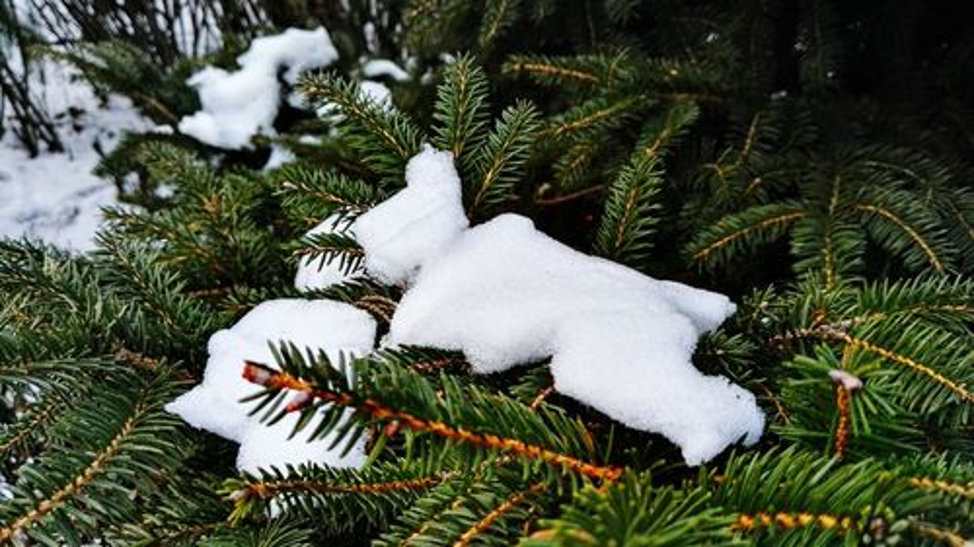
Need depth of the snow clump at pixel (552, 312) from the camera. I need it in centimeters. 54.8
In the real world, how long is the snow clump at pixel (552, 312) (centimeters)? 23.6
